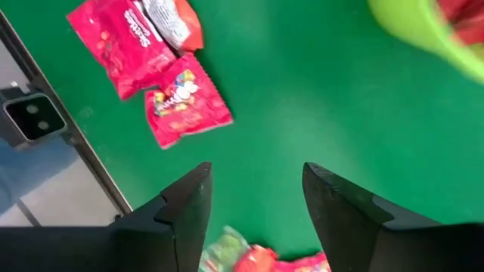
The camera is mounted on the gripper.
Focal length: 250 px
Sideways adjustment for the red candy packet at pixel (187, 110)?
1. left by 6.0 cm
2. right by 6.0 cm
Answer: 1
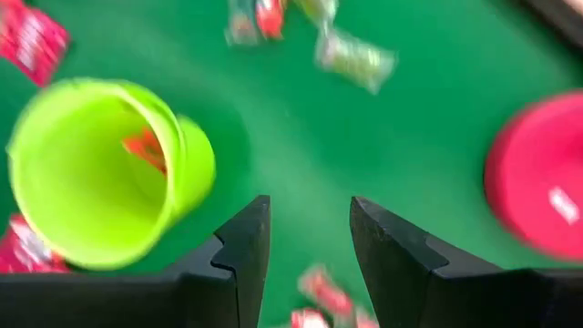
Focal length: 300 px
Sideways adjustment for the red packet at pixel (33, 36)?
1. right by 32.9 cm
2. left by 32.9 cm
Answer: 2
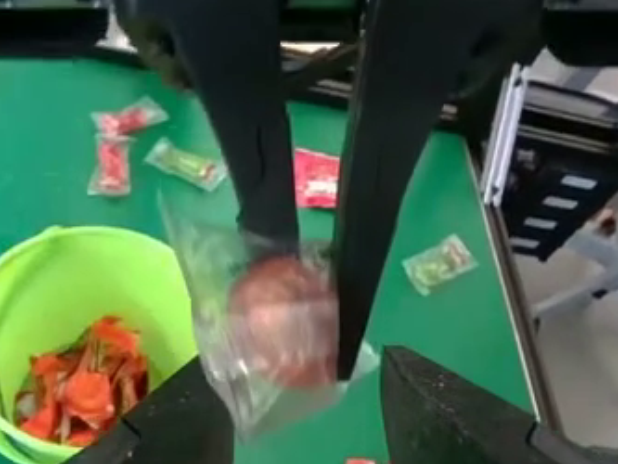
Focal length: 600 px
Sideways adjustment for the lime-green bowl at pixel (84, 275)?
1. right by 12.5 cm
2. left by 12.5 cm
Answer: 2
